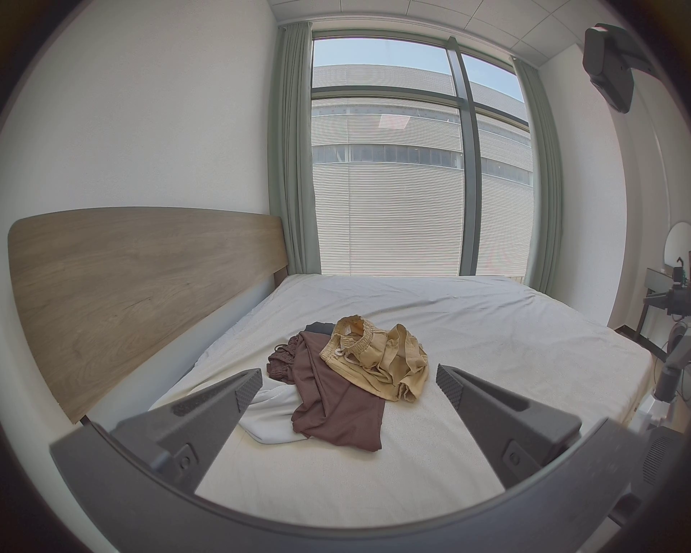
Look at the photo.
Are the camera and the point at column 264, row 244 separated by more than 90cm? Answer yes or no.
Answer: yes
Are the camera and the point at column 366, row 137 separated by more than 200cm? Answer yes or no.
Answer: no
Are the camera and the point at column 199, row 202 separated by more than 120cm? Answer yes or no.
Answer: no
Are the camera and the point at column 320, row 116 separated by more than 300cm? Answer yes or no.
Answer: no
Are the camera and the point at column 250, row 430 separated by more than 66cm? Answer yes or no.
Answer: no
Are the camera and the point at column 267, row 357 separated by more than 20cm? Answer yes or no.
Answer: yes
